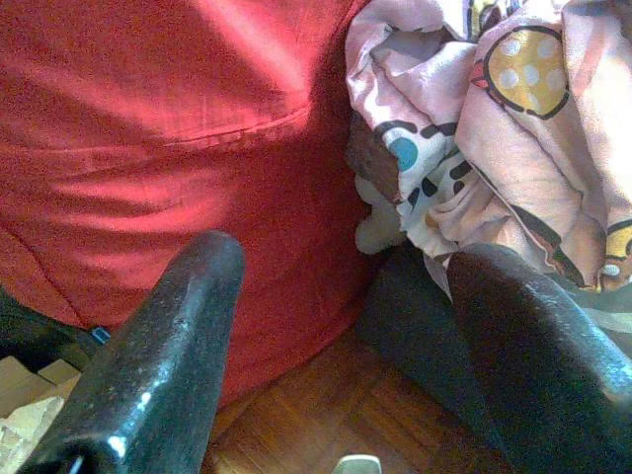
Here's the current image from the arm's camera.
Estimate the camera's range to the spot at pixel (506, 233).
That's 0.290 m.
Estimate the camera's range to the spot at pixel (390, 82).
That's 0.331 m.
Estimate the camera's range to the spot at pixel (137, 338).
That's 0.061 m.
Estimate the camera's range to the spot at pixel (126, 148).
That's 0.228 m.
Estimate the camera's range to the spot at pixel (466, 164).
That's 0.319 m.
